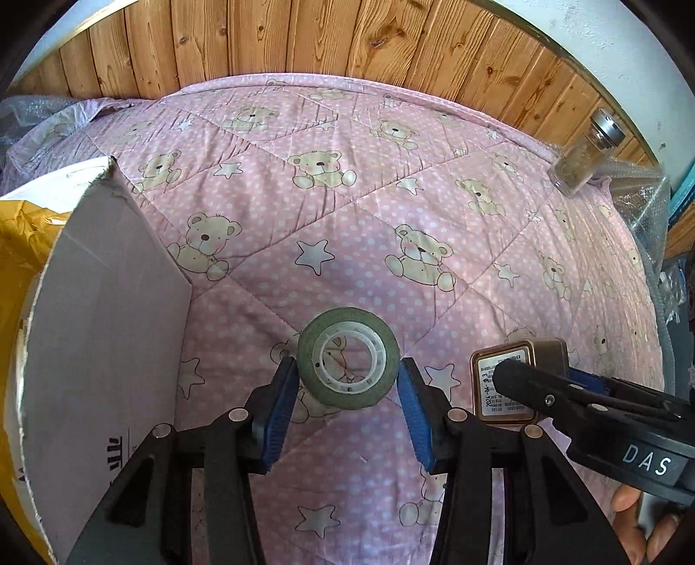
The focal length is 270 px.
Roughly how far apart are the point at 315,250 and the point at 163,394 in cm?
14.4

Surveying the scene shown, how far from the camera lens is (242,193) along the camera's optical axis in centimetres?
20.8

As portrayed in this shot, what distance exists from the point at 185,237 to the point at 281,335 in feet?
0.377

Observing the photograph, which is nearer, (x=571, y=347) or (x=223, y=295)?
(x=223, y=295)

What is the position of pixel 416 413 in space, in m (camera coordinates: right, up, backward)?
(0.024, -0.042, -0.085)

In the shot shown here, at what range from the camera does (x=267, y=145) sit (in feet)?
0.781

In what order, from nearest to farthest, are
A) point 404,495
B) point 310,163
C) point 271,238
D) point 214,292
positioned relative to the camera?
1. point 404,495
2. point 214,292
3. point 271,238
4. point 310,163

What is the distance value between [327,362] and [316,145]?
0.217 meters

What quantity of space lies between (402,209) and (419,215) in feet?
0.053

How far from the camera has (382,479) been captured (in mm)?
140

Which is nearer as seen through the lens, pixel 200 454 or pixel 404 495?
pixel 200 454

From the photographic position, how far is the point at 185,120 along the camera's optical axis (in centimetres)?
24.1

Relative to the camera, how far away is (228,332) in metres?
0.162

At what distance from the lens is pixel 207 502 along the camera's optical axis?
0.135 ft

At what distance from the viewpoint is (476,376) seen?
0.135 m

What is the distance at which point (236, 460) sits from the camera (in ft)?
0.186

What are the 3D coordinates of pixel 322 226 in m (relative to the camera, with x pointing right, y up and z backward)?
(-0.020, 0.054, -0.206)
